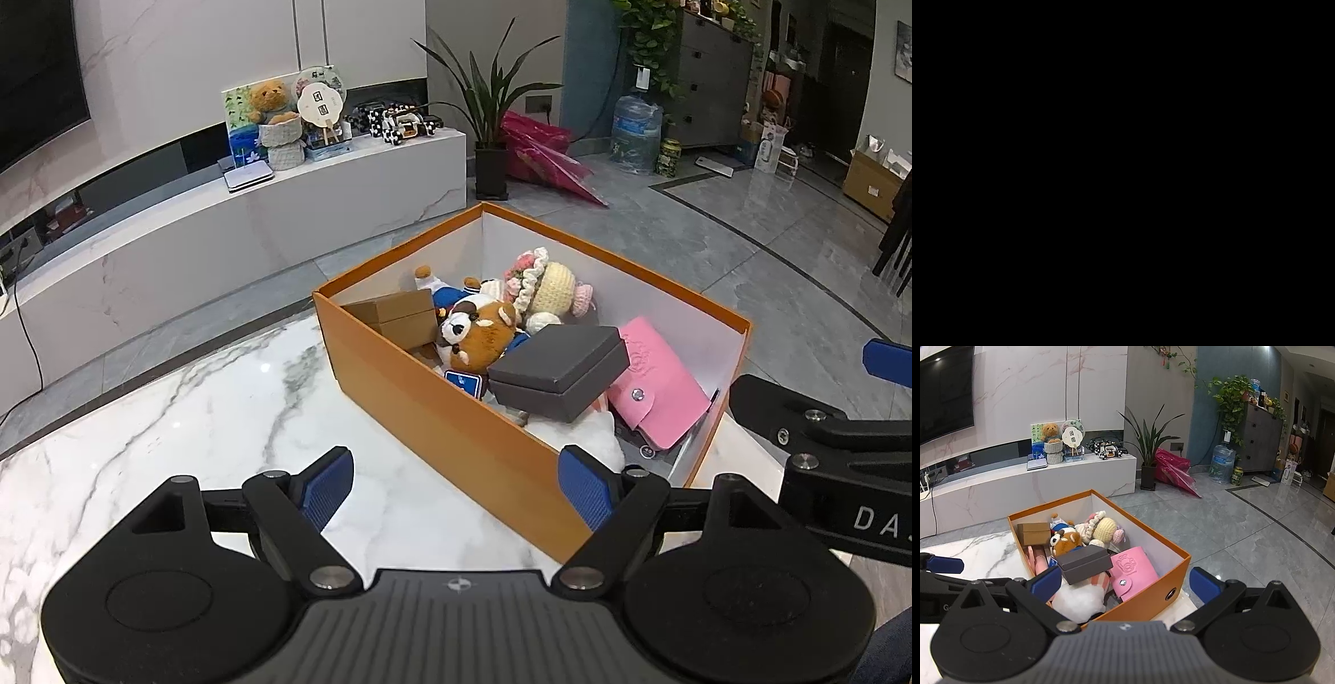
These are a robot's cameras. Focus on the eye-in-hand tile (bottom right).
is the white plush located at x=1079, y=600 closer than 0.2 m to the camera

No

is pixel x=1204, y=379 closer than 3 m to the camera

Yes

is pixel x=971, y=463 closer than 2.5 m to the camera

Yes

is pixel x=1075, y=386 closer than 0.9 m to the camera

No

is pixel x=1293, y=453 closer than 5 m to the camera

Yes

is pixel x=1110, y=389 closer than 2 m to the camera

Yes

